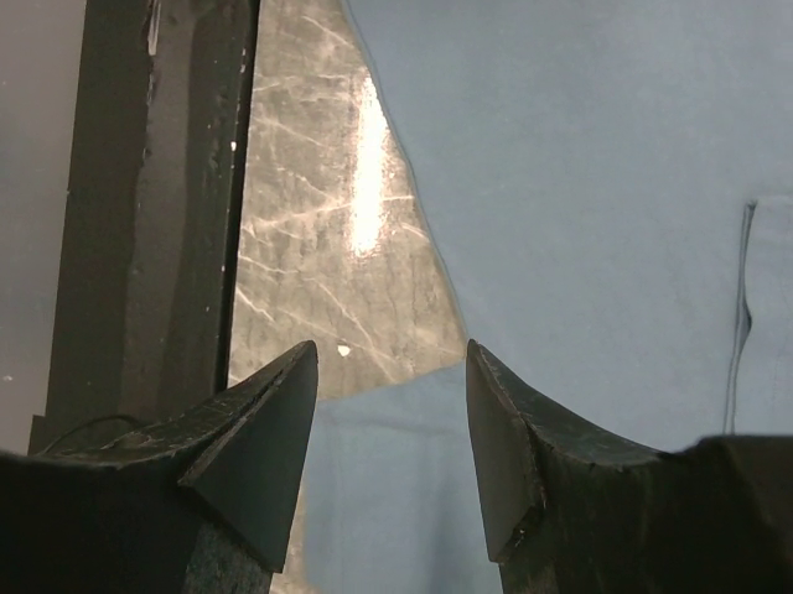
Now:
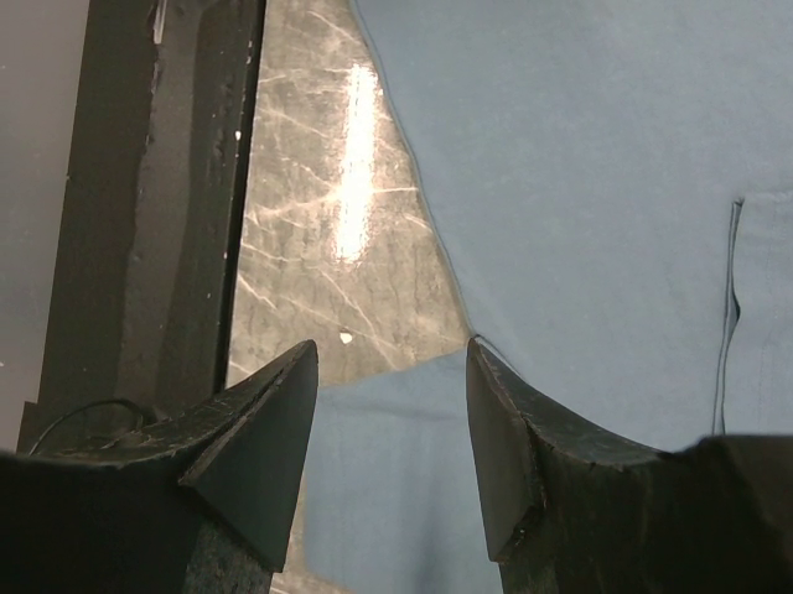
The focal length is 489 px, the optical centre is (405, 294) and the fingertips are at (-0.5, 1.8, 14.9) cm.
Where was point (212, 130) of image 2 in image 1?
[208, 141]
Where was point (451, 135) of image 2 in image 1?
[448, 141]
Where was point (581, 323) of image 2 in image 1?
[584, 334]
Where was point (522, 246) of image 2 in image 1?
[522, 255]
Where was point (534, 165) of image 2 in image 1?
[534, 170]
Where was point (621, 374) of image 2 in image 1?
[626, 387]
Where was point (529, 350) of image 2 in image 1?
[529, 363]
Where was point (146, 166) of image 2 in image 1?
[144, 179]
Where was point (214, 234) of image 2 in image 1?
[212, 247]
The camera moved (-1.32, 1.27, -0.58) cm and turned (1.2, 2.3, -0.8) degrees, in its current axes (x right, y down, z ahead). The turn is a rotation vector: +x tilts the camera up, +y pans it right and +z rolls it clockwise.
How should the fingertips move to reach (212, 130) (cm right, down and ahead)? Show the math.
Match in image 1: (208, 141)
Lens distortion: small
Without the rotation = (208, 141) rotated by (-1.2, -2.3, 0.8) degrees = (188, 147)
Parallax in x = 188 - 212 = -24 px
Pixels from centre = 188 - 405 = -217 px
Depth = (focal length * move right - pixels from centre * move ahead) / parallax = (489 * (-1.32) - (-217) * (-0.58)) / (-24) = (-645.48 - 125.86) / (-24) = -771.34 / (-24) = 32.1 cm
Right of the camera: about -12.8 cm
Down from the camera: about -10.9 cm
From the fingertips = (right, down, depth) - fingertips = (-12.8, -10.9, 32.1) - (-0.5, 1.8, 14.9) = (-12.3, -12.7, 17.2) cm
Between the fingers? no
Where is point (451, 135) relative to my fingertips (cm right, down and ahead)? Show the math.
Match in image 1: (448, 141)
Lens distortion: small
Without the rotation = (448, 141) rotated by (-1.2, -2.3, 0.8) degrees = (430, 153)
Parallax in x = 430 - 451 = -21 px
Pixels from centre = 430 - 405 = 25 px
Depth = (focal length * move right - pixels from centre * move ahead) / parallax = (489 * (-1.32) - 25 * (-0.58)) / (-21) = (-645.48 - (-14.5)) / (-21) = -630.98 / (-21) = 30.0 cm
Right of the camera = (x - centre x) * depth / focal length = (451 - 405) * 30.0 / 489 = 2.8 cm
Down from the camera = (y - centre y) * depth / focal length = (135 - 294) * 30.0 / 489 = -9.8 cm
From the fingertips = (right, down, depth) - fingertips = (2.8, -9.8, 30.0) - (-0.5, 1.8, 14.9) = (3.3, -11.6, 15.1) cm
Between the fingers? no
